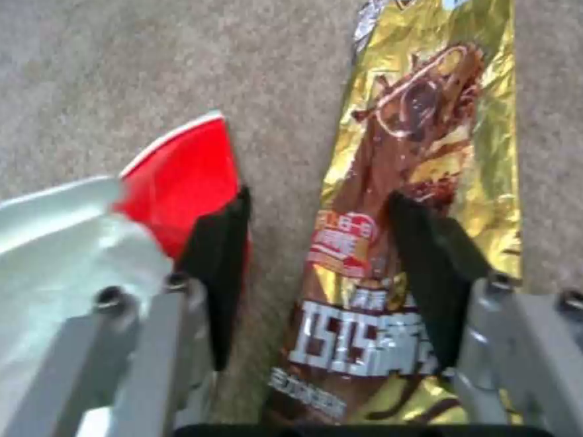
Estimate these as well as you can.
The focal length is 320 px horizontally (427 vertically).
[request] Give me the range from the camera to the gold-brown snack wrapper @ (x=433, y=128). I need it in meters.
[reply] I'd estimate 0.138 meters.
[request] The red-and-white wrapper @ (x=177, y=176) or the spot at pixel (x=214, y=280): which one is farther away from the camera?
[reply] The red-and-white wrapper @ (x=177, y=176) is the more distant one.
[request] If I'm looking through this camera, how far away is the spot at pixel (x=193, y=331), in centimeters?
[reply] Roughly 7.7 centimeters from the viewpoint.
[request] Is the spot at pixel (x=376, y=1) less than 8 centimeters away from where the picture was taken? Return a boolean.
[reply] false
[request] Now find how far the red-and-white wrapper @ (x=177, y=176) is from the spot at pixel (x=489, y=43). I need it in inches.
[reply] Just about 5.7 inches.
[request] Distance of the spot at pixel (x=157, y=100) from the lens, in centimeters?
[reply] It's about 19.5 centimeters away.
